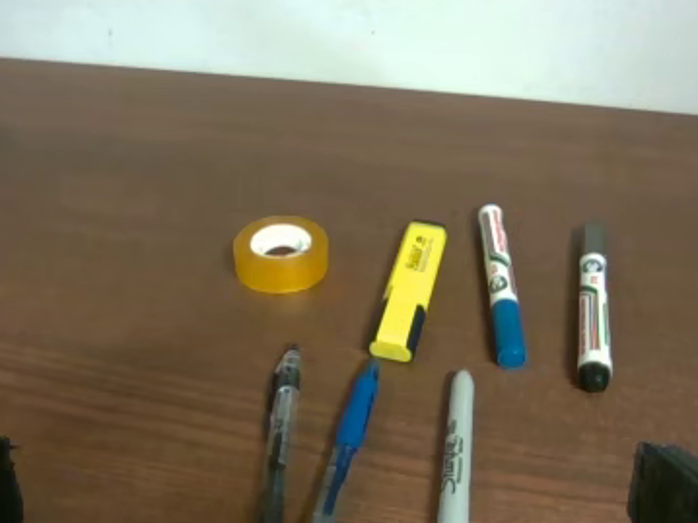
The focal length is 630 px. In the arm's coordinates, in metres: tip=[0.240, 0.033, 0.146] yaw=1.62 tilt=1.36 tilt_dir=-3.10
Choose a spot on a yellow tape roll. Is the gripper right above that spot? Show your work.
Yellow tape roll: pixel (282, 242)
Spot straight below the gripper: below the image
Gap right in the image ≈ -0.028 m
Gap up in the image ≈ 0.253 m
Image right, in the arm's axes = (cos(yaw), sin(yaw)) = (cos(1.62), sin(1.62)) = (-0.049, 0.999)
Image up, in the arm's axes = (-sin(yaw), cos(yaw)) = (-0.999, -0.049)
Move = gap right · image right + gap up · image up = -0.028 · (-0.049, 0.999) + 0.253 · (-0.999, -0.049) = (-0.251, -0.040) m
Goal = tip + move = (0.240, 0.033) + (-0.251, -0.040) = (-0.011, -0.007) m
Distance to move = √((-0.251)² + (-0.040)²) = 0.254 m
Lined up (within 0.02 m)? 0.254 ≥ 0.02, so no
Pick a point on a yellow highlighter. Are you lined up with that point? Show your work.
Yellow highlighter: pixel (417, 267)
Spot straight below the gripper: below the image
Gap right in the image ≈ 0.051 m
Gap up in the image ≈ 0.232 m
Image right, in the arm's axes = (cos(yaw), sin(yaw)) = (cos(1.62), sin(1.62)) = (-0.049, 0.999)
Image up, in the arm's axes = (-sin(yaw), cos(yaw)) = (-0.999, -0.049)
Move = gap right · image right + gap up · image up = 0.051 · (-0.049, 0.999) + 0.232 · (-0.999, -0.049) = (-0.234, 0.040) m
Goal = tip + move = (0.240, 0.033) + (-0.234, 0.040) = (0.006, 0.073) m
Distance to move = √((-0.234)² + 0.040²) = 0.237 m
Lined up (within 0.02 m)? 0.237 ≥ 0.02, so no
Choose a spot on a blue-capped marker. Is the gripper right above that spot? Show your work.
Blue-capped marker: pixel (502, 290)
Spot straight below the gripper: below the image
Gap right in the image ≈ 0.096 m
Gap up in the image ≈ 0.210 m
Image right, in the arm's axes = (cos(yaw), sin(yaw)) = (cos(1.62), sin(1.62)) = (-0.049, 0.999)
Image up, in the arm's axes = (-sin(yaw), cos(yaw)) = (-0.999, -0.049)
Move = gap right · image right + gap up · image up = 0.096 · (-0.049, 0.999) + 0.210 · (-0.999, -0.049) = (-0.214, 0.086) m
Goal = tip + move = (0.240, 0.033) + (-0.214, 0.086) = (0.026, 0.119) m
Distance to move = √((-0.214)² + 0.086²) = 0.231 m
Lined up (within 0.02 m)? 0.231 ≥ 0.02, so no
